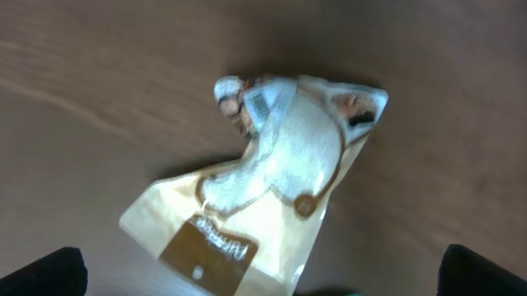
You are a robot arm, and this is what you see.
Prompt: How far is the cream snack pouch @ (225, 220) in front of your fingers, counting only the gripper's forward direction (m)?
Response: 0.163 m.

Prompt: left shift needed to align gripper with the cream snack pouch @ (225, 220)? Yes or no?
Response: Yes.

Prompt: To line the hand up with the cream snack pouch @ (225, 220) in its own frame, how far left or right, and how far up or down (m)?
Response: Left by 0.016 m and down by 0.110 m.

